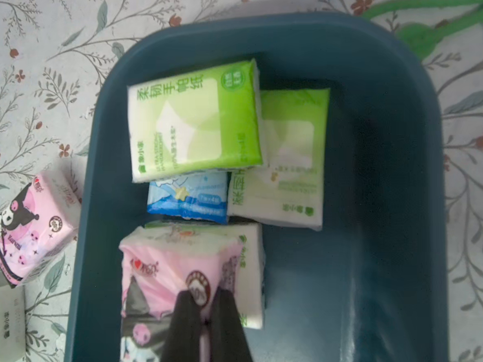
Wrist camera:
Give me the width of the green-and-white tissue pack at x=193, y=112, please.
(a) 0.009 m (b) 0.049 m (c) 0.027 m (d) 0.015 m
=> b
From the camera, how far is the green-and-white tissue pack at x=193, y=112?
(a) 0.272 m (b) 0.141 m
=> b
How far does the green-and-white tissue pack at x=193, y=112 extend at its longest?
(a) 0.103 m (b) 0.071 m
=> b
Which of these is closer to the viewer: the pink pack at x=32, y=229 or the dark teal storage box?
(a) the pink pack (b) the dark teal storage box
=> b
